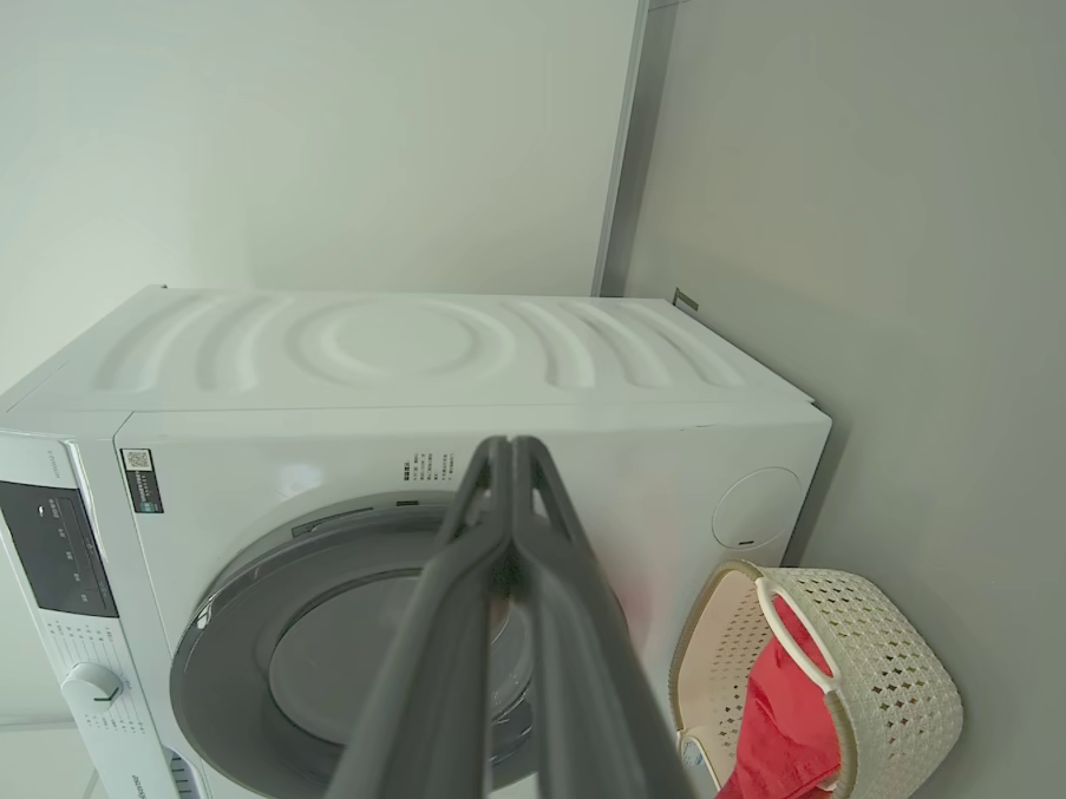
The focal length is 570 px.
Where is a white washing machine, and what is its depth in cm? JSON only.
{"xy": [221, 457], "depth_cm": 51.7}
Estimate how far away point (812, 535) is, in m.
0.653
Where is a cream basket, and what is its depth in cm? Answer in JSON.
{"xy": [887, 683], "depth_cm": 45.5}
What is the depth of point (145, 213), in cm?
98.8
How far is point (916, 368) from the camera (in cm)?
53.1
